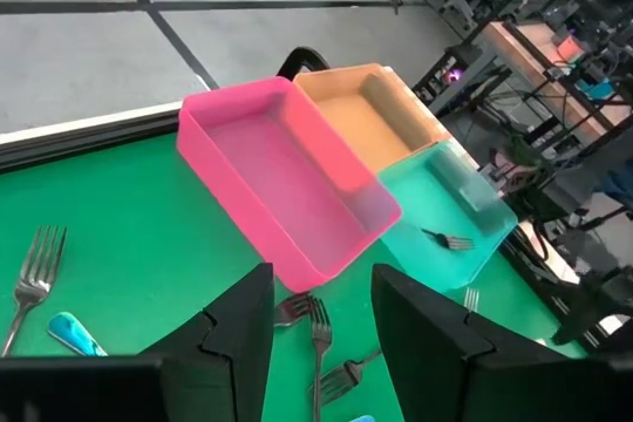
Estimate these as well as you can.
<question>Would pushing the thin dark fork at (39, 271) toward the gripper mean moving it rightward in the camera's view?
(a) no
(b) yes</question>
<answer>b</answer>
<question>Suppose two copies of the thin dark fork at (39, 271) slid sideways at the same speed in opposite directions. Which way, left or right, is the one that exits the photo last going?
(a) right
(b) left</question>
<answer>a</answer>
